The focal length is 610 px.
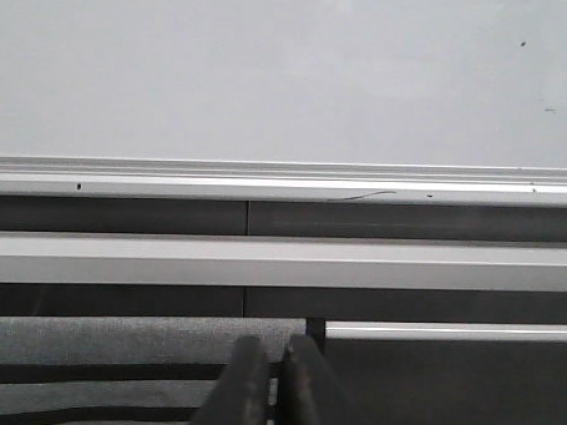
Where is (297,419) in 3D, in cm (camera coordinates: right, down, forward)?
(0.2, 2.9, 8.6)

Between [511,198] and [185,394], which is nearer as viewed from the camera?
[511,198]

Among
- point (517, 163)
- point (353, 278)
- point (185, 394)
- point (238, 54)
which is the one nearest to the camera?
point (238, 54)

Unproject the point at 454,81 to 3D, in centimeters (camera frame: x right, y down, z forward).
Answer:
(7.3, -5.6, 26.5)

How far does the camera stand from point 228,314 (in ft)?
1.134

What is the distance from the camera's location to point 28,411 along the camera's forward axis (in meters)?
0.374

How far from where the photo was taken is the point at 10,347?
344mm

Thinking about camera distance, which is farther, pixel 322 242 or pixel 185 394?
pixel 185 394

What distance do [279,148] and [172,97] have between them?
0.175ft

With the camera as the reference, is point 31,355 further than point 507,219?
Yes

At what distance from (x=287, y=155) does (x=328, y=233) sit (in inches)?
2.21

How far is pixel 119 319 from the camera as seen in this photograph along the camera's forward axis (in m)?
0.340

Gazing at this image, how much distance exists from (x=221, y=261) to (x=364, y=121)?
10.1 cm

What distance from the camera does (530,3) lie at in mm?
247

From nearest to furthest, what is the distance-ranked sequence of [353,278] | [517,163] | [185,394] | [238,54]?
[238,54], [517,163], [353,278], [185,394]

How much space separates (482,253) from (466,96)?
0.092 metres

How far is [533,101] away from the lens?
0.891 feet

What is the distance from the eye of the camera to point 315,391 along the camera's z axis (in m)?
0.090

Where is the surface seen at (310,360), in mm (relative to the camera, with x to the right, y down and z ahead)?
(4, 24, 100)

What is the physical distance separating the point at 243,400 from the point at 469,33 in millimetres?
210

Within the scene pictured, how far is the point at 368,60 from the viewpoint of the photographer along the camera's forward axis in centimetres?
25.9

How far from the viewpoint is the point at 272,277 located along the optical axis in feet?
1.044

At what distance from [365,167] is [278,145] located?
43 mm
